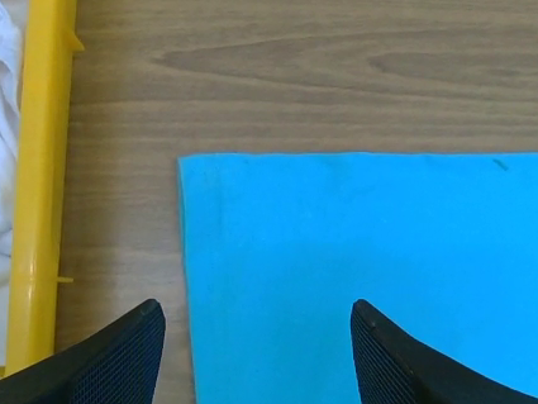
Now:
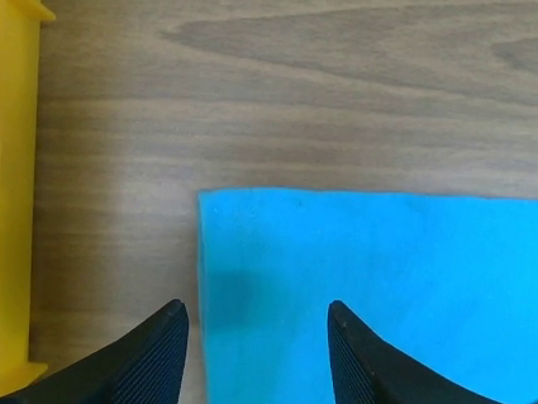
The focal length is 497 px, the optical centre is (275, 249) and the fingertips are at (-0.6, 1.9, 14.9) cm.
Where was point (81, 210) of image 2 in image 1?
[97, 175]
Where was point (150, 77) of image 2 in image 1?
[144, 87]
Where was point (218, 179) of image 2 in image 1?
[191, 149]
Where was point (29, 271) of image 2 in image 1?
[61, 217]
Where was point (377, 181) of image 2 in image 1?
[301, 146]
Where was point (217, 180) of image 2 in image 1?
[190, 150]
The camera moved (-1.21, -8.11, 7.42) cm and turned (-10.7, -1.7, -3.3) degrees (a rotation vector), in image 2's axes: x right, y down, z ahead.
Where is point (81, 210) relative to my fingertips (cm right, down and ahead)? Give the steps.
In image 1: (97, 175)
Lens distortion: small
With the camera's turn undone = (97, 175) rotated by (10.7, 1.7, 3.3) degrees = (113, 67)
Parallax in y = 67 - 210 = -143 px
Pixels from centre = 67 - 249 = -182 px
Depth = (focal length · move down - pixels from centre · move ahead) / parallax = (497 · (-8.11) - (-182) · 7.42) / (-143) = (-4030.67 - (-1350.44)) / (-143) = -2680.23 / (-143) = 18.7 cm
Right of the camera = (x - centre x) · depth / focal length = (81 - 275) · 18.7 / 497 = -7.3 cm
Down from the camera = (y - centre y) · depth / focal length = (210 - 249) · 18.7 / 497 = -1.5 cm
From the fingertips = (right, down, depth) - fingertips = (-7.3, -1.5, 18.7) - (-0.6, 1.9, 14.9) = (-6.7, -3.4, 3.8) cm
Would closing now pinch that exact spot? no
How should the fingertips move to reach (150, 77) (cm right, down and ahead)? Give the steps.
In image 1: (144, 87)
Lens distortion: small
With the camera's turn undone = (144, 87) rotated by (10.7, 1.7, 3.3) degrees = (162, -30)
Parallax in y = -30 - 77 = -107 px
Pixels from centre = -30 - 249 = -279 px
Depth = (focal length · move down - pixels from centre · move ahead) / parallax = (497 · (-8.11) - (-279) · 7.42) / (-107) = (-4030.67 - (-2070.18)) / (-107) = -1960.49 / (-107) = 18.3 cm
Right of the camera = (x - centre x) · depth / focal length = (150 - 275) · 18.3 / 497 = -4.6 cm
Down from the camera = (y - centre y) · depth / focal length = (77 - 249) · 18.3 / 497 = -6.3 cm
From the fingertips = (right, down, depth) - fingertips = (-4.6, -6.3, 18.3) - (-0.6, 1.9, 14.9) = (-4.0, -8.2, 3.4) cm
Would closing now pinch that exact spot? no
